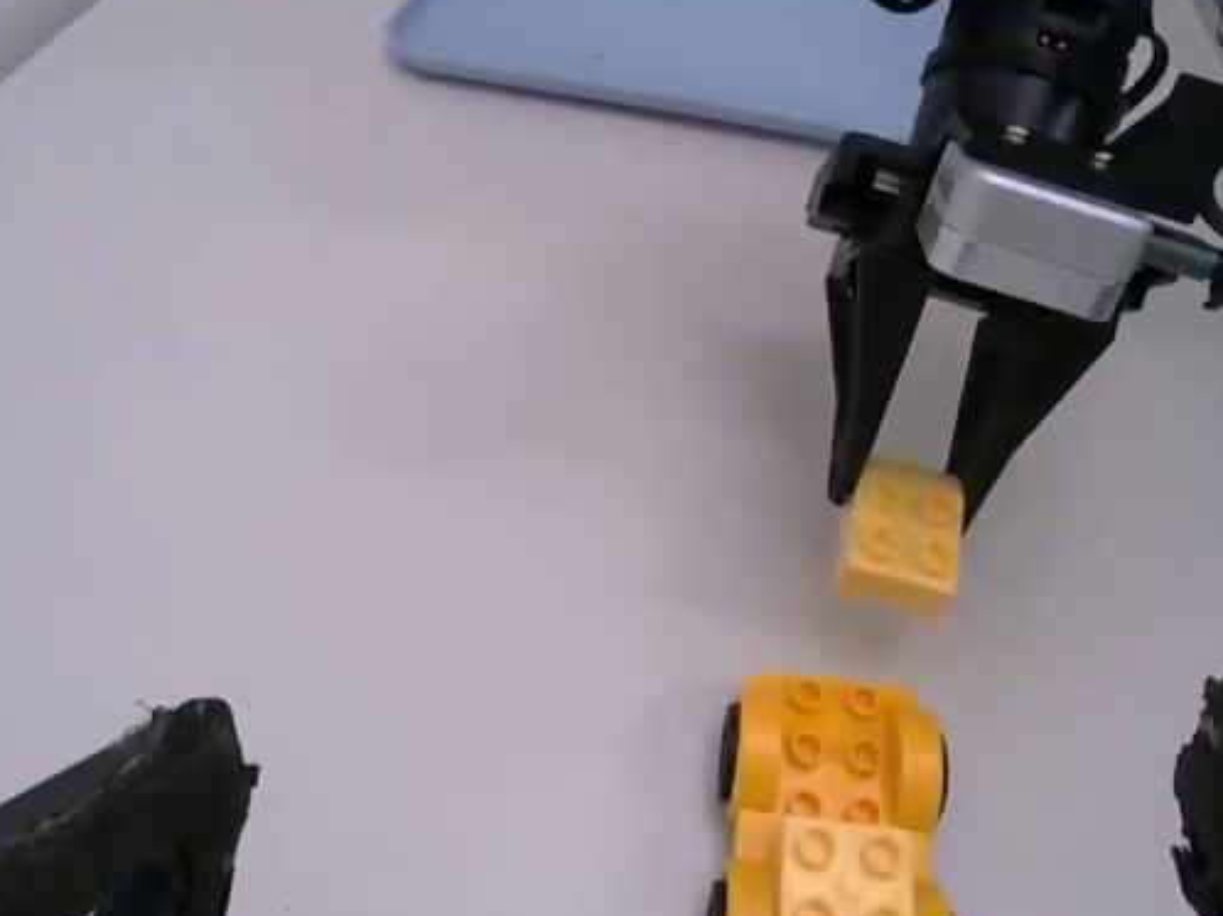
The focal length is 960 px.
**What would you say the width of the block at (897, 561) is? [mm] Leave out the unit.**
33

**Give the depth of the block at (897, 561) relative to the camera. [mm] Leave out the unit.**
270

